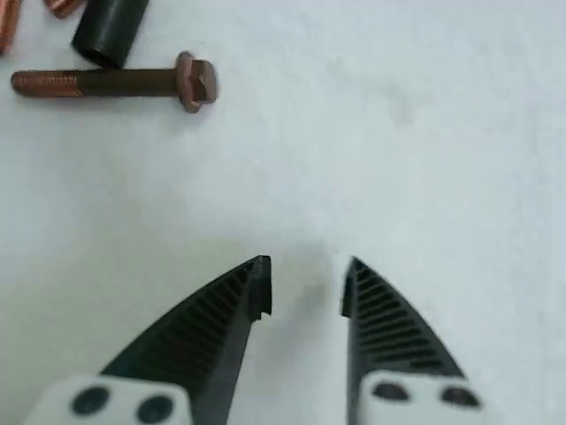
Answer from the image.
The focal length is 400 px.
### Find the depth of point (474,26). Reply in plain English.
Looking through the camera, point (474,26) is about 0.163 metres away.

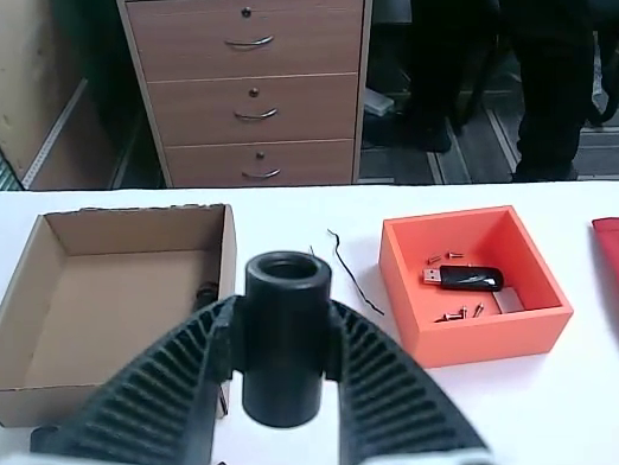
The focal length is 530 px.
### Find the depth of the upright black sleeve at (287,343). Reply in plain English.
Looking through the camera, the upright black sleeve at (287,343) is about 0.134 metres away.

